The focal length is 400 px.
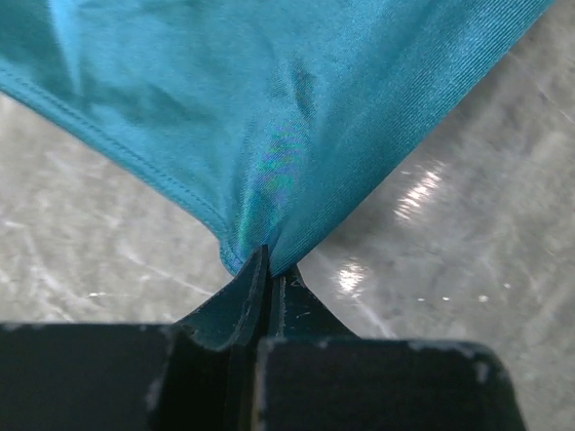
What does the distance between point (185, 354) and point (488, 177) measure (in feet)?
0.490

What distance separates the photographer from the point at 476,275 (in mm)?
169

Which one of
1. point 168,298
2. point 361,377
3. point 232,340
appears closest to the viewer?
point 361,377

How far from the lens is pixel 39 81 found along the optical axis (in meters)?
0.167

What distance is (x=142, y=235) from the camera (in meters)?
0.186

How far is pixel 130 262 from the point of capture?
19.1 cm

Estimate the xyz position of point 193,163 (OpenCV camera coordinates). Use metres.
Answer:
(-0.040, -0.022, 0.170)

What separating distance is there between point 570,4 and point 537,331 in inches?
5.09

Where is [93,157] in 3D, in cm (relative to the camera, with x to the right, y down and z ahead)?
(-8.6, -2.6, 17.8)

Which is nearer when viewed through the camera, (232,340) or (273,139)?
(232,340)

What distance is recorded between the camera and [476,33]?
104 millimetres

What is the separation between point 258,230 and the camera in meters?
0.164

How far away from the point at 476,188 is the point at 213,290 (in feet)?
0.405

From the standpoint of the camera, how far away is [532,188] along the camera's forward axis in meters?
0.155

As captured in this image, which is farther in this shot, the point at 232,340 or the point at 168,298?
the point at 168,298

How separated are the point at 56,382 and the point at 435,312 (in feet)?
0.558

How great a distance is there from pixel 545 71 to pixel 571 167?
0.038 meters

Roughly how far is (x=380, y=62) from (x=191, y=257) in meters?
0.115

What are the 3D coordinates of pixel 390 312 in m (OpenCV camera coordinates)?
(0.046, 0.043, 0.180)

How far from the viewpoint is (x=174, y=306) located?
19.5cm

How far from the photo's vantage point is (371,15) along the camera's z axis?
5.54 inches

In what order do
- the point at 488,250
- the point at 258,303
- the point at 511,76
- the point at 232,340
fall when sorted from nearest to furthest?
the point at 232,340 < the point at 258,303 < the point at 511,76 < the point at 488,250

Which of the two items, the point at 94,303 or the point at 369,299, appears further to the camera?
the point at 94,303
